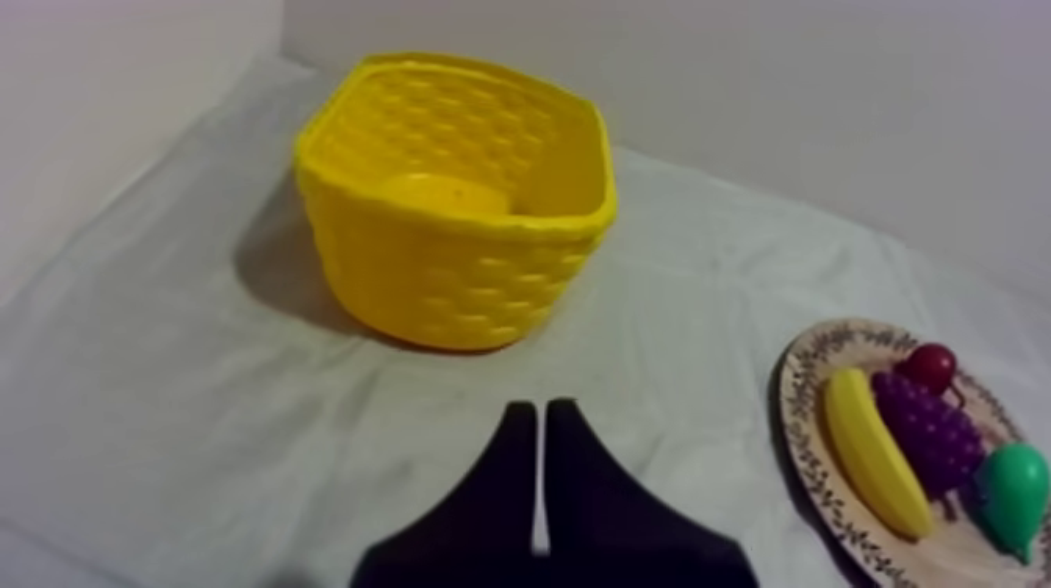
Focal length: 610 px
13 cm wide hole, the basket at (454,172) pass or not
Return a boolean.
false
